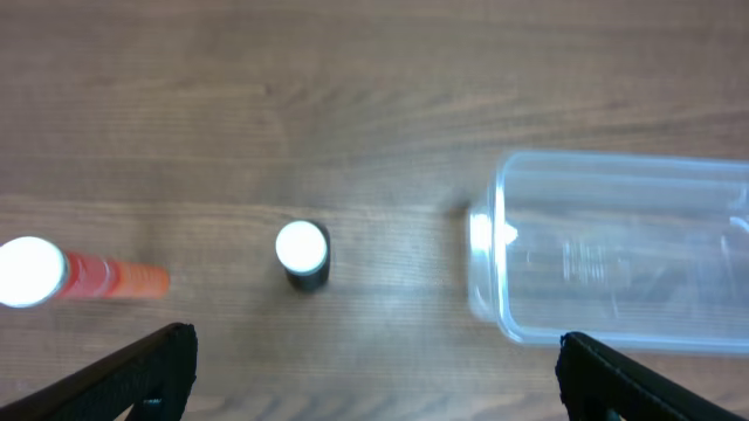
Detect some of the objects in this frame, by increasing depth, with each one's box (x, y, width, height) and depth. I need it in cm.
- orange bottle with white cap: [0, 237, 170, 71]; 19.3 cm
- black bottle with white cap: [275, 220, 56, 72]; 22.9 cm
- clear plastic container: [468, 151, 281, 202]; 35.9 cm

